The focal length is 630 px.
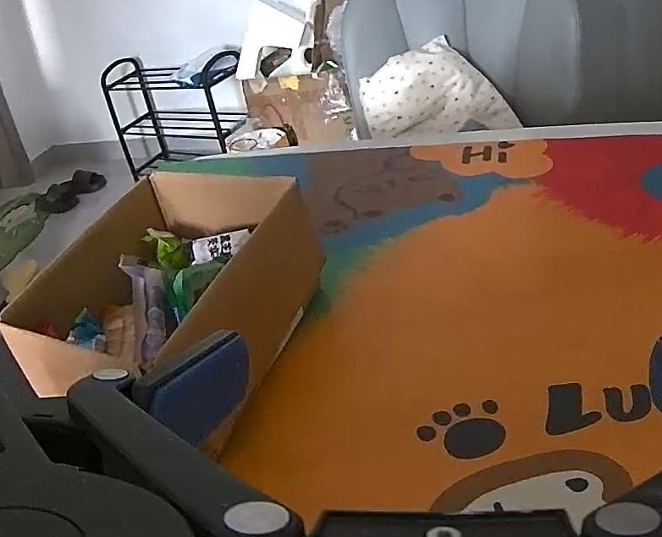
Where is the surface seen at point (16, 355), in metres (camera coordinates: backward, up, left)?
(-0.403, -0.066, 0.222)

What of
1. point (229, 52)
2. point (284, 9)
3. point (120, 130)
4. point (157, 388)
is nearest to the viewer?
point (157, 388)

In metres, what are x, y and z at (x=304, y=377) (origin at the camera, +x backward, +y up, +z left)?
(-0.444, -0.077, 0.020)

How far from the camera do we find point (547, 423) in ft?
1.182

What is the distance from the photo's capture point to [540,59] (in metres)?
1.069

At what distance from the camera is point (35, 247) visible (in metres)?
2.327

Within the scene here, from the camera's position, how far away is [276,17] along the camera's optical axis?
1.895 meters

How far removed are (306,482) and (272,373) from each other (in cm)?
10.4

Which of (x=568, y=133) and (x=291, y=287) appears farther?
(x=568, y=133)

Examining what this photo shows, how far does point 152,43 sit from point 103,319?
2.254 m

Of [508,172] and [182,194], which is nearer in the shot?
[182,194]

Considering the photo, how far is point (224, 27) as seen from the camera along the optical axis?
229.0 cm

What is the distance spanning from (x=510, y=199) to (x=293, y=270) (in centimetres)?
23.1

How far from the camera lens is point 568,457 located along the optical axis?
336 mm

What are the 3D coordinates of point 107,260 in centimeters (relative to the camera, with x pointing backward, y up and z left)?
(-49.6, 0.3, 18.3)

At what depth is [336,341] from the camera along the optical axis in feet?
1.541

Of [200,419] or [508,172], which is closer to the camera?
[200,419]

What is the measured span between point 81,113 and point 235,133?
1.116m

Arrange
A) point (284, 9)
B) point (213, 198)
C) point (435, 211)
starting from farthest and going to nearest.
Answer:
point (284, 9) → point (435, 211) → point (213, 198)

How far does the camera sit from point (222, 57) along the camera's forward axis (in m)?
2.120

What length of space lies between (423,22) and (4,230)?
214.7 centimetres

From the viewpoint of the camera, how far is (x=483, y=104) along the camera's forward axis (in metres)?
1.122

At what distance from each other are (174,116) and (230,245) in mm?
2307
